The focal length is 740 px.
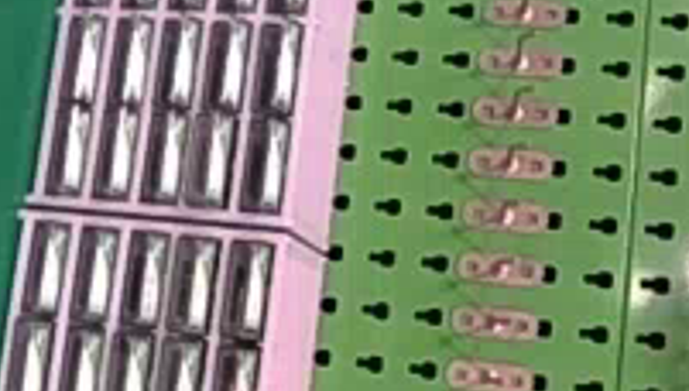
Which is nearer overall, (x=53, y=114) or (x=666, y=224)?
(x=53, y=114)

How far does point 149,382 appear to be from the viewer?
0.55 meters

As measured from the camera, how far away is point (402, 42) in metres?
0.74

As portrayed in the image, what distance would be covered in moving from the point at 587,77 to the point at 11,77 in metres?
0.50

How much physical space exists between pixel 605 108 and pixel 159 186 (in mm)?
408

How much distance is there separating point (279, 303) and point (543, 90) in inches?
13.07

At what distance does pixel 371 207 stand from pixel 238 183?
0.577ft

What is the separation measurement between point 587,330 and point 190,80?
41.8 cm

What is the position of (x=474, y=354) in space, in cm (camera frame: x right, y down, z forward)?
(11.9, 14.6, 66.4)

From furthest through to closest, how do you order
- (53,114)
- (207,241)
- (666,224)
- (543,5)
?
(543,5)
(666,224)
(53,114)
(207,241)

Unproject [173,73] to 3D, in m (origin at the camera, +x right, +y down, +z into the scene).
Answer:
(-0.135, -0.095, 0.602)

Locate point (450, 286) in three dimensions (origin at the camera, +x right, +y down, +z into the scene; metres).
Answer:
(0.099, 0.085, 0.681)

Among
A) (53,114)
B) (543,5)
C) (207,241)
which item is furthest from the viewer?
(543,5)

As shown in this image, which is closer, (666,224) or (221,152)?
(221,152)

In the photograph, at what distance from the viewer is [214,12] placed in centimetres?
61.0

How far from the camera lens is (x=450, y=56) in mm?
732

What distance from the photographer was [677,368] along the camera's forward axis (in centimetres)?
63.3

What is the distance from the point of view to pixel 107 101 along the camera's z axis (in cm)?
60.7

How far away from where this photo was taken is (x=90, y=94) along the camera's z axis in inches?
24.05

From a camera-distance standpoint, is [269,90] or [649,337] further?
[649,337]

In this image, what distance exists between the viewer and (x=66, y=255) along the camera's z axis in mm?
580

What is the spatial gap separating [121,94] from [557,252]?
400 millimetres

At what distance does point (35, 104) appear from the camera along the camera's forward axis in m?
0.61
